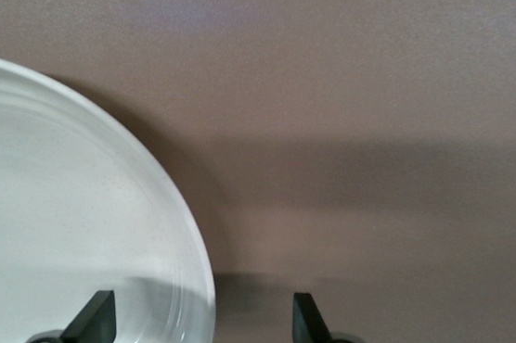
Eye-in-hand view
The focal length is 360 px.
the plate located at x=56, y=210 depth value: 16.1 centimeters
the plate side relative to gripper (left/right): Left
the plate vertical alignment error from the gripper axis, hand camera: 4.4 centimeters up
